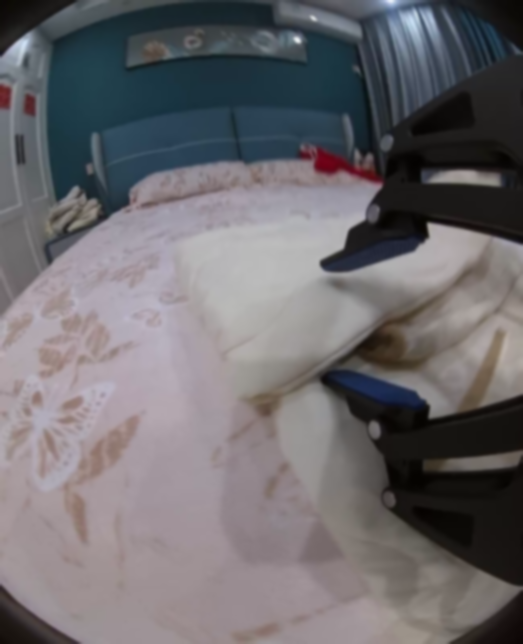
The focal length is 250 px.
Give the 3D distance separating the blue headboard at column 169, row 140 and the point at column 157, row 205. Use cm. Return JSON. {"answer_cm": 63.5}
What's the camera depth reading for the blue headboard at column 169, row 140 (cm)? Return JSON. {"answer_cm": 119.7}
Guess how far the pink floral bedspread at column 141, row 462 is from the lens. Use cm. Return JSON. {"answer_cm": 10.2}
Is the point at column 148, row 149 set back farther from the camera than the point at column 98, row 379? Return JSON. {"answer": true}
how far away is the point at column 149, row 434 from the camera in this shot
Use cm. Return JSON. {"answer_cm": 11.6}
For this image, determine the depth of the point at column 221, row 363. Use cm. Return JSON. {"answer_cm": 16.2}
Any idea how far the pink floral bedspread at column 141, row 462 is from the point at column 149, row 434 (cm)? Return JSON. {"answer_cm": 1.8}
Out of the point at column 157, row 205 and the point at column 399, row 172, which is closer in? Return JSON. {"answer": "point at column 399, row 172"}
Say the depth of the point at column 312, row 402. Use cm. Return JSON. {"answer_cm": 10.6}
